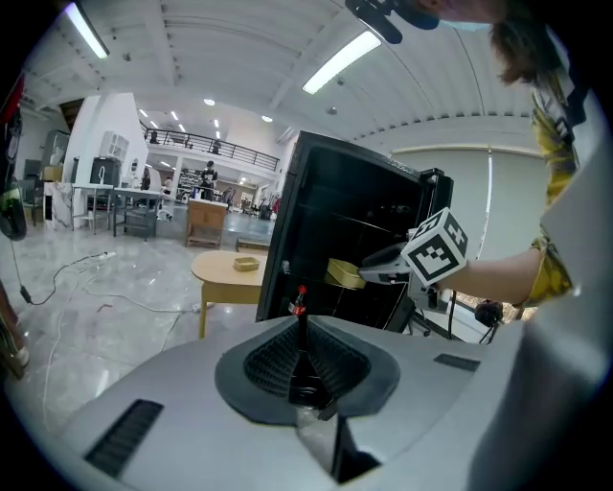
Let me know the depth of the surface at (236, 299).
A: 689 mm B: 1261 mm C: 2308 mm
A: 689 mm
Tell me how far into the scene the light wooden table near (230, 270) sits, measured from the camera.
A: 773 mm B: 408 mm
A: 773 mm
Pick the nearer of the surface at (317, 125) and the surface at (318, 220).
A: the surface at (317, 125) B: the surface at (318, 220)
B: the surface at (318, 220)
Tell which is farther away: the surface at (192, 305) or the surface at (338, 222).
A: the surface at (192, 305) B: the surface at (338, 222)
A: the surface at (192, 305)
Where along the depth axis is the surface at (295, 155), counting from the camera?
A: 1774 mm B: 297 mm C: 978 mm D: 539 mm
B: 297 mm
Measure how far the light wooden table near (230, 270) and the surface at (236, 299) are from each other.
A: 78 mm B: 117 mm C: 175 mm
C: 175 mm
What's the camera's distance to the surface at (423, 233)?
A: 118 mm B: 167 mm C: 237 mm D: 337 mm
B: 167 mm
